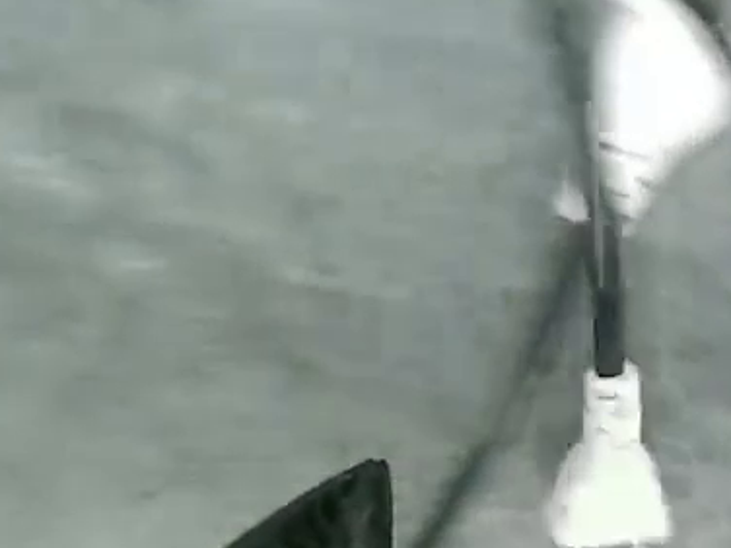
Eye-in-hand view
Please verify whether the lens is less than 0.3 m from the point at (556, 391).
Yes

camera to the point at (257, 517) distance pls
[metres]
0.189

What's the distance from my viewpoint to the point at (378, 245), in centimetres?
16.5

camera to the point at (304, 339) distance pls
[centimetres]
17.3

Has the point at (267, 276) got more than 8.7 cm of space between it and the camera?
Yes

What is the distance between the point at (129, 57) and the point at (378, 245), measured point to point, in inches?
2.0

